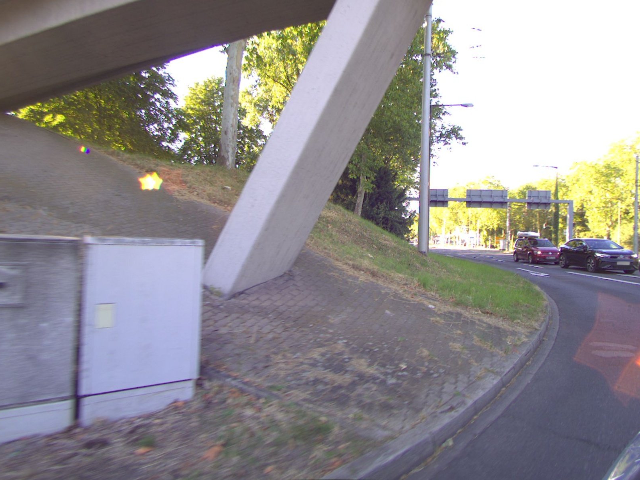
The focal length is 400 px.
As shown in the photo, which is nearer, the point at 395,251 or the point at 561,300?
the point at 561,300

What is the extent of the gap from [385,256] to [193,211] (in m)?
4.67

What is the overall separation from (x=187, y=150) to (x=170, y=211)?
4040 centimetres

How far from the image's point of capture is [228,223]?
504cm

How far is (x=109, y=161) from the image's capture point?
903 cm

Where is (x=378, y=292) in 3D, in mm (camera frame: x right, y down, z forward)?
(913, 784, 6143)

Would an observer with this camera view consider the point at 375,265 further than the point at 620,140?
No

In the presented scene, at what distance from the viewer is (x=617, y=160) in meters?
68.2

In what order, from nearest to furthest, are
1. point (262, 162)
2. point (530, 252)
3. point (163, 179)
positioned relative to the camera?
point (262, 162) < point (163, 179) < point (530, 252)

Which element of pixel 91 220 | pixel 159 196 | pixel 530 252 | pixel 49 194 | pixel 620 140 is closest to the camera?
pixel 91 220

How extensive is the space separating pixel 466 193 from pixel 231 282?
1706 inches

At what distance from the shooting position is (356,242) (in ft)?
33.9

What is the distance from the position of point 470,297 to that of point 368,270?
186cm

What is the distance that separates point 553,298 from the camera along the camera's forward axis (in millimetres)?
9636

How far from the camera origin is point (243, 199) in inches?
196

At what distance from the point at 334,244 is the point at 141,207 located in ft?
12.2

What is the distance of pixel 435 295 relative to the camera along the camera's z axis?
261 inches

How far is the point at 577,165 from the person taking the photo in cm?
7805

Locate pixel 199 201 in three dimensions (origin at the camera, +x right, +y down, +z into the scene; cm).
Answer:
(-244, -77, 817)

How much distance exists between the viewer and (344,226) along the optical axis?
11.4 metres

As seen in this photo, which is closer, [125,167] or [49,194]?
[49,194]

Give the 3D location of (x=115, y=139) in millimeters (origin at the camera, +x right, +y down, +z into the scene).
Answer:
(-13549, -6467, 26803)

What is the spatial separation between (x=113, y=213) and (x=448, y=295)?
5.67 m
